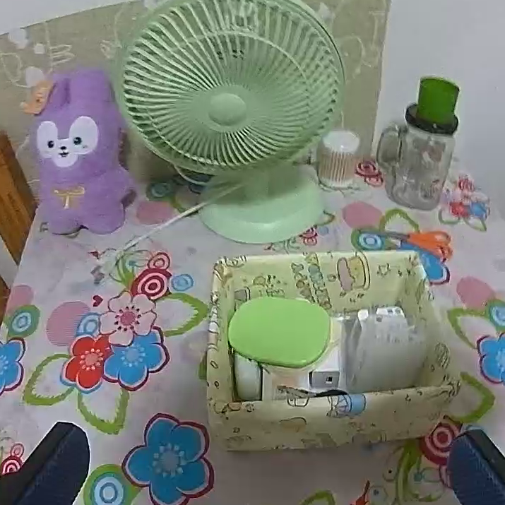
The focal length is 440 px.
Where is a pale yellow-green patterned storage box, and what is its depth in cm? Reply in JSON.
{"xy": [325, 424], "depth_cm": 32.6}
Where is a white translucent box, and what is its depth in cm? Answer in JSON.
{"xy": [385, 346], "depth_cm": 36.1}
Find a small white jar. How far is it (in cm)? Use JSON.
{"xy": [339, 159], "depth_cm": 58.8}
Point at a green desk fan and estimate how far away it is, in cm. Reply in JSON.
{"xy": [233, 113], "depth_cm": 36.6}
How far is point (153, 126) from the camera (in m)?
0.40
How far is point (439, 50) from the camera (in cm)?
54.4
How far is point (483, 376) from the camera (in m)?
0.42
